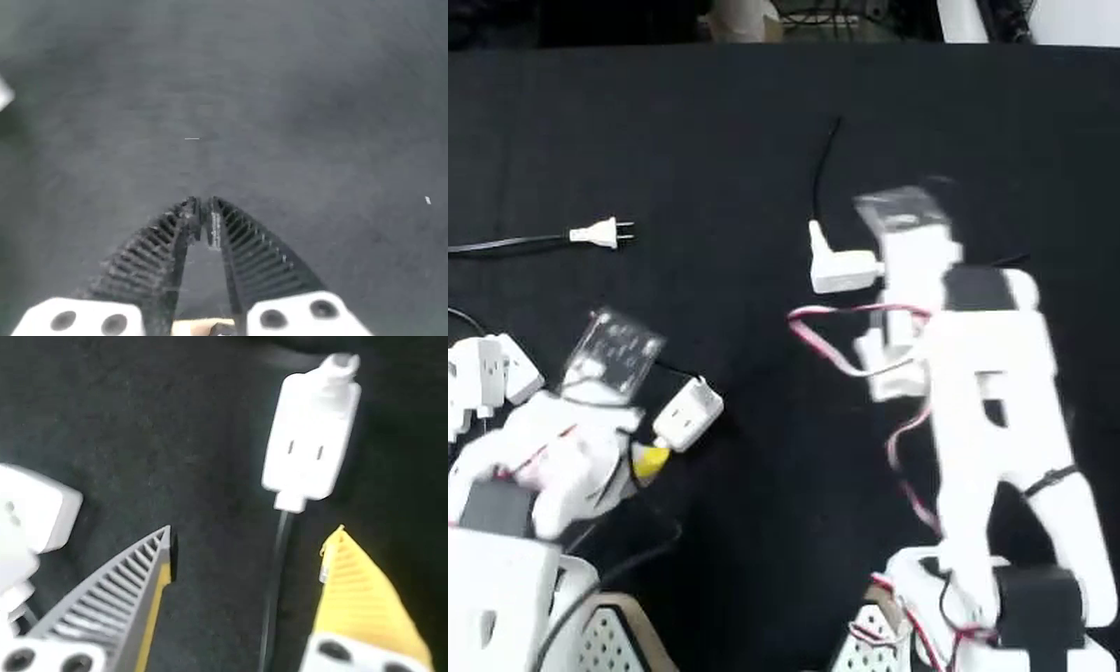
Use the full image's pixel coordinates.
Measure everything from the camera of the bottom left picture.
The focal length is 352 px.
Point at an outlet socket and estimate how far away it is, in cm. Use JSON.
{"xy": [310, 439], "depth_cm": 14.9}
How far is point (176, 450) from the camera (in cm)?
16.7
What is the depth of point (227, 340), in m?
0.164
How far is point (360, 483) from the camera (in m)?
0.154
